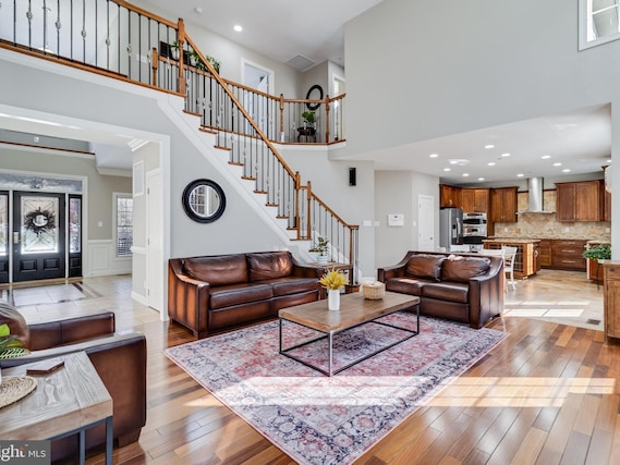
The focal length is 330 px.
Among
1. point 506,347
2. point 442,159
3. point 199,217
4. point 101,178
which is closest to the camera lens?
point 506,347

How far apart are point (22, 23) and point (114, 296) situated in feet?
19.3

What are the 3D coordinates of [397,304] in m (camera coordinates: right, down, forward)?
(0.92, 0.76, 3.47)

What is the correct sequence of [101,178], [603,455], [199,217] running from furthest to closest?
[101,178] > [199,217] > [603,455]

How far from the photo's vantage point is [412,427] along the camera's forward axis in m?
2.09

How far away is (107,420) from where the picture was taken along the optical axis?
124cm

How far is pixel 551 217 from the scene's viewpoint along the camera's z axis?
924cm

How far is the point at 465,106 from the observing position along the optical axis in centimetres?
469

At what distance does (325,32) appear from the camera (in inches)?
277

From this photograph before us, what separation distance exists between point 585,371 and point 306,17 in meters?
7.05

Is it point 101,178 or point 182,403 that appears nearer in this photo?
point 182,403

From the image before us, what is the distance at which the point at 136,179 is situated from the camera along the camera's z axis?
5.53 meters

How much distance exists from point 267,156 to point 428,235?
496 centimetres

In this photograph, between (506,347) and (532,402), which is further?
(506,347)

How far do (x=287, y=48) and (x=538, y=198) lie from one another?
790 cm

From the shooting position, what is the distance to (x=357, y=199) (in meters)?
7.10

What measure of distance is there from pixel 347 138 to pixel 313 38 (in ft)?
8.69

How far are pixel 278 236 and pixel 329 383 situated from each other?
3.45 m

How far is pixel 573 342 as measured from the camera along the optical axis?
3.49 m

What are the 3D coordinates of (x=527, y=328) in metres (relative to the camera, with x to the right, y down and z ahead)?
(2.69, 1.18, 3.99)

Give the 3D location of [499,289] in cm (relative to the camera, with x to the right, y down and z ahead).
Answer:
(264, 79, 451)

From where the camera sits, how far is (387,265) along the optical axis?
8.29 m

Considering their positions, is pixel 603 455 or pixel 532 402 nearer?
pixel 603 455
